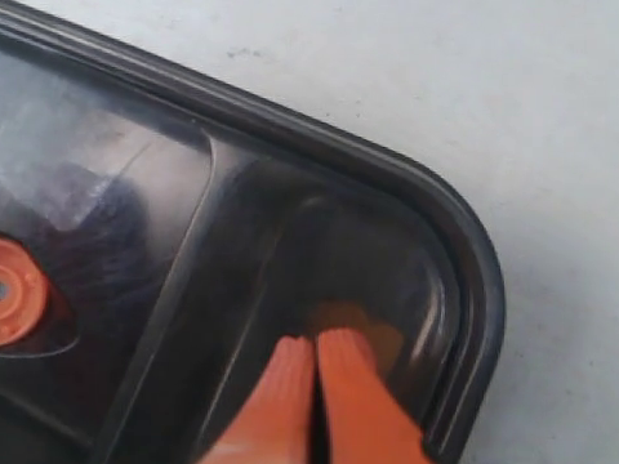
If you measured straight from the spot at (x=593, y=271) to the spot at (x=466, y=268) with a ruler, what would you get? 7.4 centimetres
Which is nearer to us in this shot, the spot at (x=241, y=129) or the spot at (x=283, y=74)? the spot at (x=241, y=129)
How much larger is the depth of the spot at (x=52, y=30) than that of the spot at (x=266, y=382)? 9.4 centimetres
